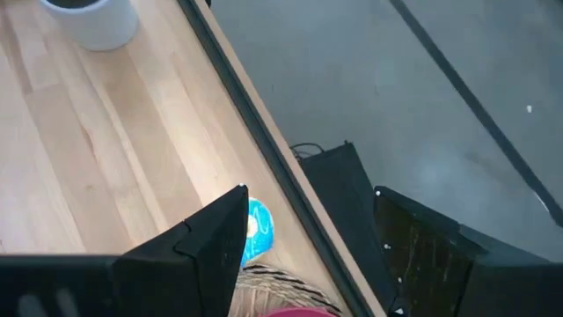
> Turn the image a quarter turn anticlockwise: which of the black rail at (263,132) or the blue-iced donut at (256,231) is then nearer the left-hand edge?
The black rail.
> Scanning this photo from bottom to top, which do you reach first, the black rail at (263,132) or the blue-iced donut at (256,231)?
The blue-iced donut.
